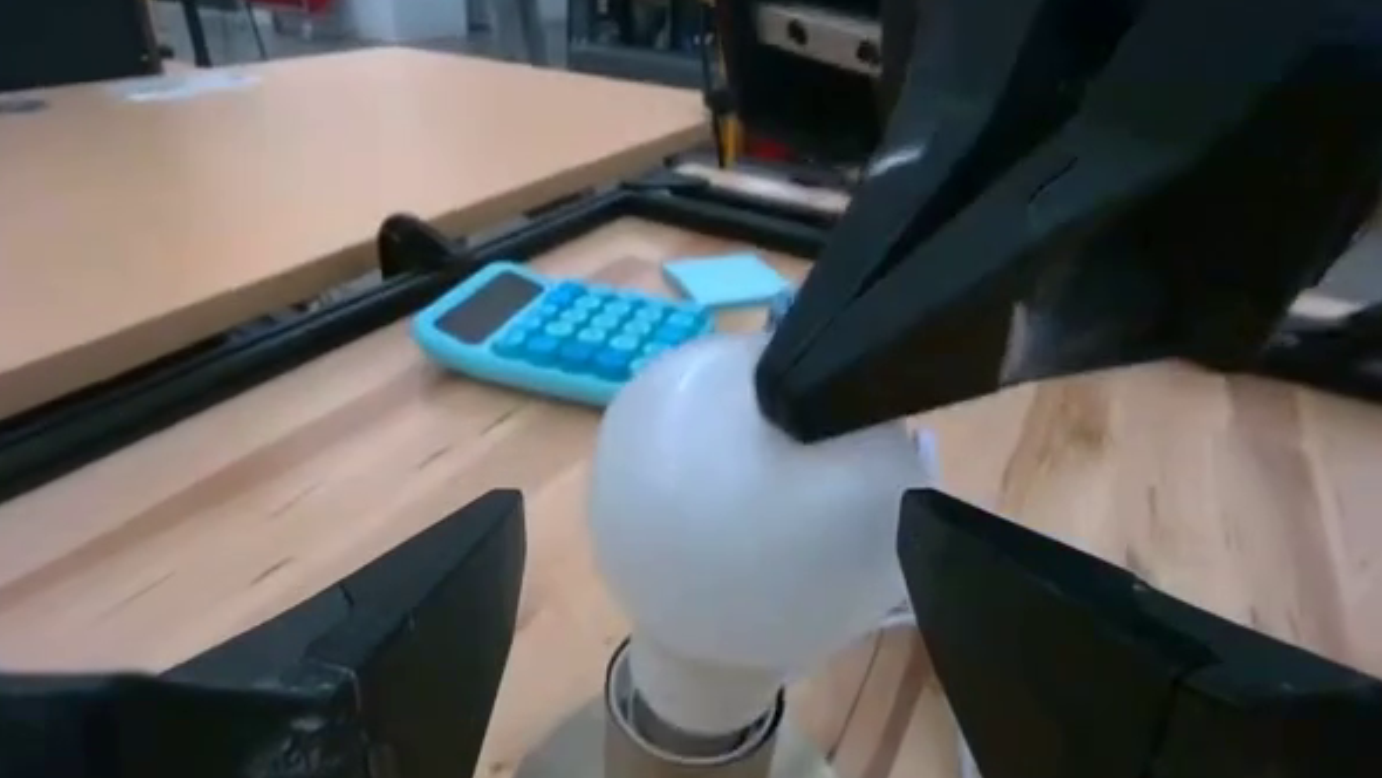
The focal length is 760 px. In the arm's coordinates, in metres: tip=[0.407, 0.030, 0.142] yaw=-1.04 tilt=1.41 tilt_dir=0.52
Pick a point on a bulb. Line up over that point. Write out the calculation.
Bulb: at (741, 516)
Where the gripper would land: (716, 560)
Offset right in the picture ≈ 0.003 m
Offset up in the picture ≈ 0.004 m
Picture right, in the arm's axes = (cos(yaw), sin(yaw)) = (cos(-1.04), sin(-1.04)) = (0.506, -0.862)
Picture up, in the arm's axes = (-sin(yaw), cos(yaw)) = (0.862, 0.506)
Move = offset right × picture right + offset up × picture up = 0.003 × (0.506, -0.862) + 0.004 × (0.862, 0.506) = (0.005, -0.001) m
Target = tip + move = (0.407, 0.030) + (0.005, -0.001) = (0.412, 0.029) m
Length of the move = √(0.005² + (-0.001)²) = 0.005 m
Lined up already (within 0.02 m)? 0.005 < 0.02, so yes
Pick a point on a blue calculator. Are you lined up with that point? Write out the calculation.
Blue calculator: at (537, 333)
Where the gripper would land: (716, 560)
Offset right in the picture ≈ -0.068 m
Offset up in the picture ≈ 0.299 m
Picture right, in the arm's axes = (cos(yaw), sin(yaw)) = (cos(-1.04), sin(-1.04)) = (0.506, -0.862)
Picture up, in the arm's axes = (-sin(yaw), cos(yaw)) = (0.862, 0.506)
Move = offset right × picture right + offset up × picture up = -0.068 × (0.506, -0.862) + 0.299 × (0.862, 0.506) = (0.223, 0.210) m
Target = tip + move = (0.407, 0.030) + (0.223, 0.210) = (0.630, 0.240) m
Length of the move = √(0.223² + 0.210²) = 0.306 m
Lined up (within 0.02 m)? 0.306 ≥ 0.02, so no
